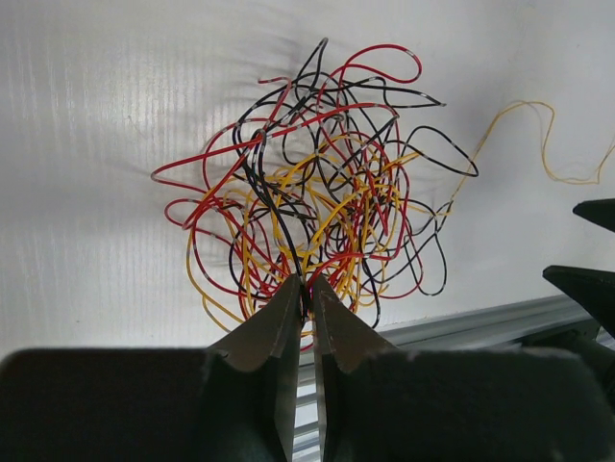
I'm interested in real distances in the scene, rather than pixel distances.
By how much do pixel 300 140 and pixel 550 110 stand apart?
0.26 metres

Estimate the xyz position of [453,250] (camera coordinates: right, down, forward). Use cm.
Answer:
(14.2, 0.9, 33.0)

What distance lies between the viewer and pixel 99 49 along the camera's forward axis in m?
0.16

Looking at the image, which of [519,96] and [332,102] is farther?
[519,96]

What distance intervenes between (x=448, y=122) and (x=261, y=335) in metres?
0.26

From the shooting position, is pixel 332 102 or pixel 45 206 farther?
pixel 332 102

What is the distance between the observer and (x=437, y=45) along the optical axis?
0.823 ft

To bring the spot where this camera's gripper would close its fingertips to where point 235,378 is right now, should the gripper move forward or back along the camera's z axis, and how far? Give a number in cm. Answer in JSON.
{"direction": "back", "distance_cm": 10.6}

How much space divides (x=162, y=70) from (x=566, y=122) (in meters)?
0.37

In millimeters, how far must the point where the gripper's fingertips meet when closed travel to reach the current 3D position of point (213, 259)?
85

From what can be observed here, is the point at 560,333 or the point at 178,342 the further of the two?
the point at 560,333

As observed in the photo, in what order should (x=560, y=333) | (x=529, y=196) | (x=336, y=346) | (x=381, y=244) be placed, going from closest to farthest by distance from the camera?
(x=336, y=346) < (x=381, y=244) < (x=529, y=196) < (x=560, y=333)

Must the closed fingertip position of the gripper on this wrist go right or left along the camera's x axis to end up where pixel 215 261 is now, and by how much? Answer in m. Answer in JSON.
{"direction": "left", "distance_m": 0.045}

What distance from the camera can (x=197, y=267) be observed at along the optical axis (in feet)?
0.72

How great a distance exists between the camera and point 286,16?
197 mm

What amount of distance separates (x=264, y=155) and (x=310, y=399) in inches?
7.85

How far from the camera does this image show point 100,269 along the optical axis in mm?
194

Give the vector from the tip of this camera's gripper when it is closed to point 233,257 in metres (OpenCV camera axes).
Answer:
(-0.035, -0.007, 0.077)

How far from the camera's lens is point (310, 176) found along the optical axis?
23.3 cm

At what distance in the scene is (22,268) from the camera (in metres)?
0.18

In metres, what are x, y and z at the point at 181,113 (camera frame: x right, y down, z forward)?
(-0.057, -0.064, 0.188)

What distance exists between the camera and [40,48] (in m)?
0.15

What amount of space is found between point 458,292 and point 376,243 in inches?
5.83

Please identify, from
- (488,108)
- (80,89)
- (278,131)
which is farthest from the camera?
(488,108)

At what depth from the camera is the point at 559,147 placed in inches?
14.11

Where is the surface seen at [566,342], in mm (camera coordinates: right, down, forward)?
(364, 134, 482)

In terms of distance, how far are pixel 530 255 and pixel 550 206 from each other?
5.6 cm
